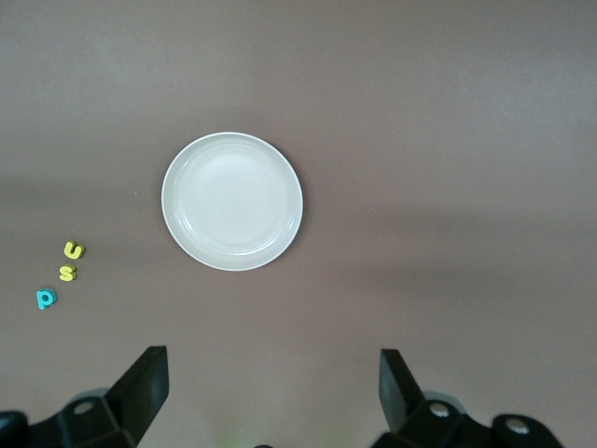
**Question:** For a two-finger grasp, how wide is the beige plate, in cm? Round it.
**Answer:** 20 cm

